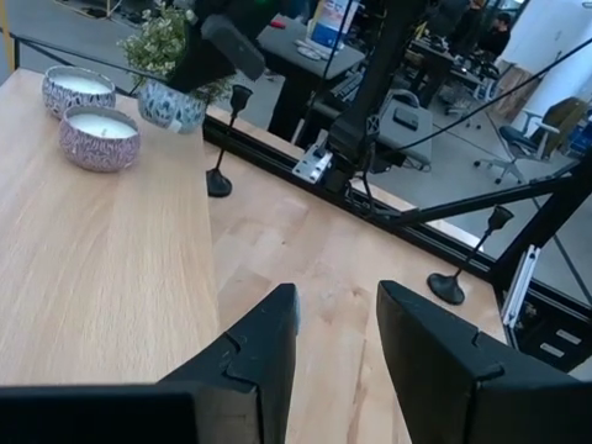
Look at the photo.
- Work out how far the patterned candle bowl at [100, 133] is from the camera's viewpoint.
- About 12.8 inches
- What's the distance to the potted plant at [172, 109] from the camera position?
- About 15.0 inches
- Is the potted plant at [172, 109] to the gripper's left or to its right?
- Left
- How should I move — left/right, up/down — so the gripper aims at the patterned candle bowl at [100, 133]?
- 6.8 inches left, 0.6 inches up
